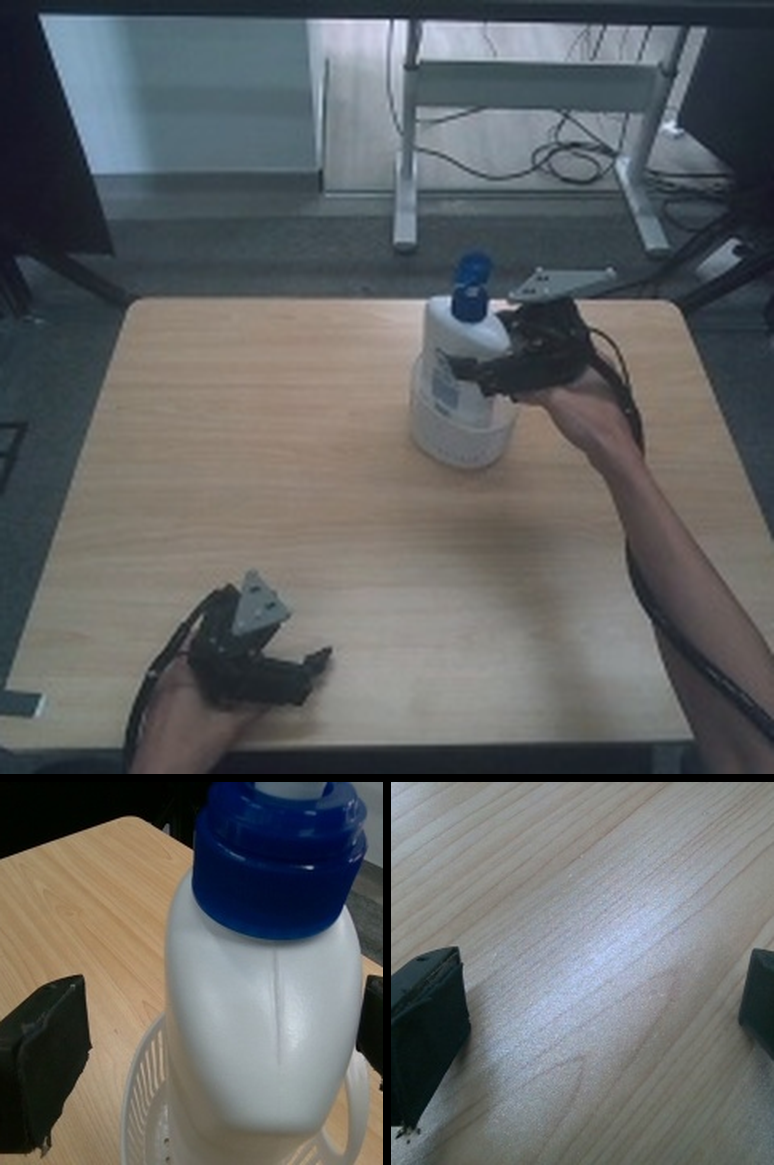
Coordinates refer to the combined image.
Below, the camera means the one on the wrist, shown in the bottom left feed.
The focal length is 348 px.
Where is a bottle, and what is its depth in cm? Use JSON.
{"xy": [262, 1028], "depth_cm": 5.9}
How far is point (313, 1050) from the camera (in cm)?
6.2
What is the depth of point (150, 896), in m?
0.422
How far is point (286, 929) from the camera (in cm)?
6.6
